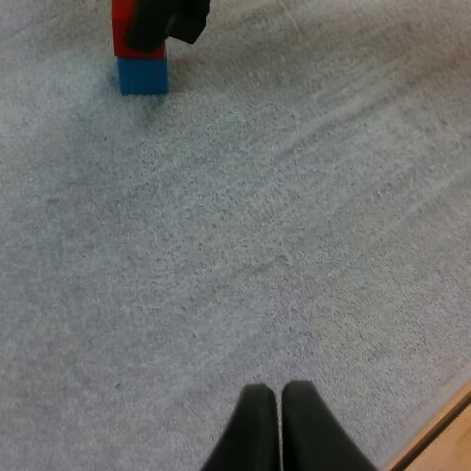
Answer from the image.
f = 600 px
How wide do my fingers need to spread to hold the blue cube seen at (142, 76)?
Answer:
About 0.039 m.
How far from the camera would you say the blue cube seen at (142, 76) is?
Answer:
0.500 m from the camera.
